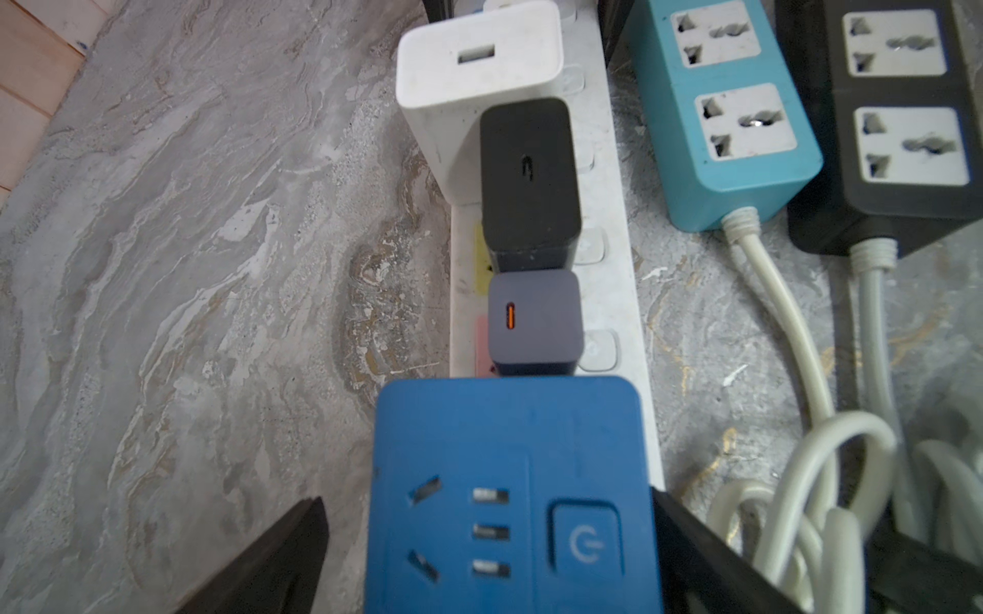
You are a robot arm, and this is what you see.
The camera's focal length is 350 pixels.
Question: Determine whether the black charger near column 526, row 175 lies to the right or left of the gripper in image coordinates.
Answer: right

Question: Estimate from the photo: is the blue plug near column 511, row 494 within 5.9 cm of the gripper's fingertips in a straight line?
Answer: Yes

Question: in the photo, does the black charger near column 526, row 175 have to go down or up to get to the blue plug near column 511, row 494?
Answer: down

